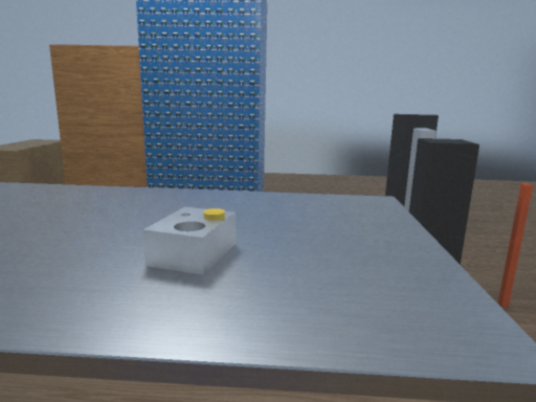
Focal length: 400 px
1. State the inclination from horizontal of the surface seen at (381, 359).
About 0°.
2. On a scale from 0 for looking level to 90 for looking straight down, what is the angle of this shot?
About 15°.
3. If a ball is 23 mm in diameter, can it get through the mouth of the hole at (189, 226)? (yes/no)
Yes.
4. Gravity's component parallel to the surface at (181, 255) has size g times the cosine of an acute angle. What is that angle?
About 0°.
